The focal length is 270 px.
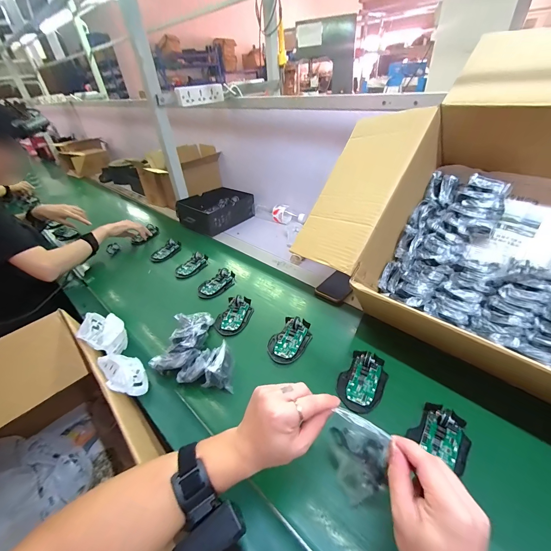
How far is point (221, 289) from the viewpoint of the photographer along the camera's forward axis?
72.6 centimetres

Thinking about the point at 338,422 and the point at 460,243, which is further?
the point at 460,243

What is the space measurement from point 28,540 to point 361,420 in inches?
14.08

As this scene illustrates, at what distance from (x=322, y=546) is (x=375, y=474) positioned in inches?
4.30

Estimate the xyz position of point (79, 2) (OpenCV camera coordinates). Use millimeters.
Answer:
(-1236, -1718, 1726)

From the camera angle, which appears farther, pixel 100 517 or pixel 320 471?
pixel 320 471

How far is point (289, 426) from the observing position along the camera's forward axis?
32.1 cm

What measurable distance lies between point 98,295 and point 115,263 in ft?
0.55

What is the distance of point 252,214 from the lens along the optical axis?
1075 mm

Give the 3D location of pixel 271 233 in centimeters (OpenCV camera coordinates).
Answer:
(-1.5, -14.7, 94.6)

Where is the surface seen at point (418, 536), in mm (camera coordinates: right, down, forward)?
(129, 236, 248)

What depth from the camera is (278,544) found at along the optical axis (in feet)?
1.10

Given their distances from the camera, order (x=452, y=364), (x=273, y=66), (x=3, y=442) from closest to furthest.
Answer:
(x=452, y=364) → (x=3, y=442) → (x=273, y=66)

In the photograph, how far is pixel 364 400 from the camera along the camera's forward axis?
0.45m

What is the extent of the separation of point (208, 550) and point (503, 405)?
56.7 cm

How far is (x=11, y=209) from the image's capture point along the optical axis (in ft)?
4.69

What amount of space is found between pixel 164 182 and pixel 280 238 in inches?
22.64

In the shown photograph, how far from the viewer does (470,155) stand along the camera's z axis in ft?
2.11

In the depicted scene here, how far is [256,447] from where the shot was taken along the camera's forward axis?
0.31m

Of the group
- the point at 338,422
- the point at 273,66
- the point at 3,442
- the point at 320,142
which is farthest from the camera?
the point at 273,66

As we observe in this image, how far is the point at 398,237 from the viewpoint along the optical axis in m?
0.59

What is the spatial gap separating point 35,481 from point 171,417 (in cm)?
49.2

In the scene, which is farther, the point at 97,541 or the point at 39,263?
the point at 39,263
